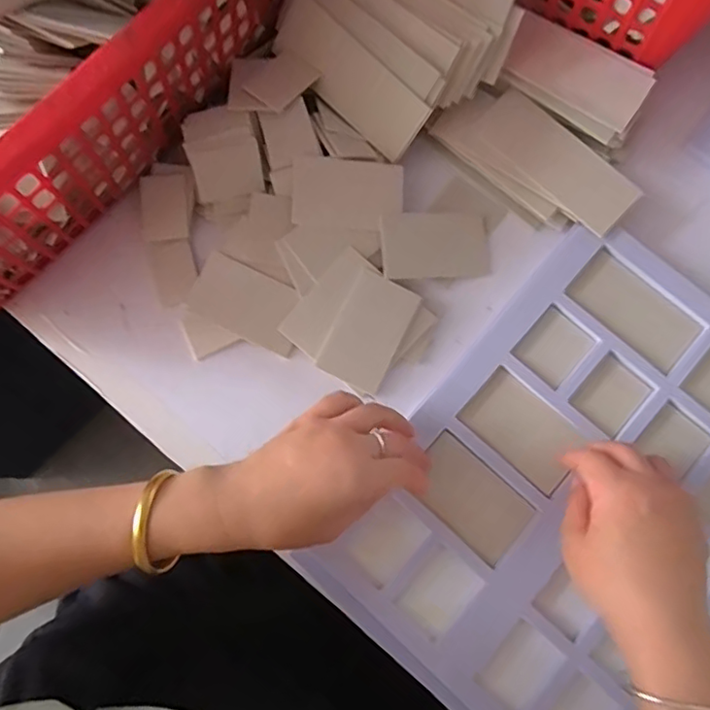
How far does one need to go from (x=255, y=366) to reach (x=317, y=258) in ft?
0.329

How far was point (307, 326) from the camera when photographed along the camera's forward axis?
45.4cm

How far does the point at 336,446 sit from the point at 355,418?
0.094 feet

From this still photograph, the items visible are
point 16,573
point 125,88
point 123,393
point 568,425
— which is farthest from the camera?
point 123,393

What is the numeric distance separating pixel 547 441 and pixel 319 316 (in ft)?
0.644

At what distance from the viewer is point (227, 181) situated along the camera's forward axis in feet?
1.532

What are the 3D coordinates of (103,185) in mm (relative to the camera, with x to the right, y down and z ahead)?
(-193, -131, 443)

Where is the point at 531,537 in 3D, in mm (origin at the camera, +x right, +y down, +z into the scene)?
(126, 130, 415)

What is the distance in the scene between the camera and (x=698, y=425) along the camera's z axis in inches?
17.18

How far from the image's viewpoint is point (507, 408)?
1.437 feet

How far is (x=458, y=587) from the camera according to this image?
1.345ft

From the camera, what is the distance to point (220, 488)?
34.1 centimetres

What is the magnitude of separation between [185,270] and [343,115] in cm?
18.2

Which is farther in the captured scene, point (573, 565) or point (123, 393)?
point (123, 393)

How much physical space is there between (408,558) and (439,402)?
4.55 inches

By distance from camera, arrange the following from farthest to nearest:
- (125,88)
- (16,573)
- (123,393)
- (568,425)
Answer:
(123,393), (568,425), (125,88), (16,573)

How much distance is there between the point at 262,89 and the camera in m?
0.458

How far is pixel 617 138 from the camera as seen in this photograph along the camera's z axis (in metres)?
0.463

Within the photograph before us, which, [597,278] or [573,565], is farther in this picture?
[597,278]

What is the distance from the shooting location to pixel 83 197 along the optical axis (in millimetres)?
445

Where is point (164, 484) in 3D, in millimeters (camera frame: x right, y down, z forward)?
(-116, 79, 352)

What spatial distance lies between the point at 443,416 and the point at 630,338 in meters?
0.159

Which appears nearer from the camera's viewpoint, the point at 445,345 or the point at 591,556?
the point at 591,556
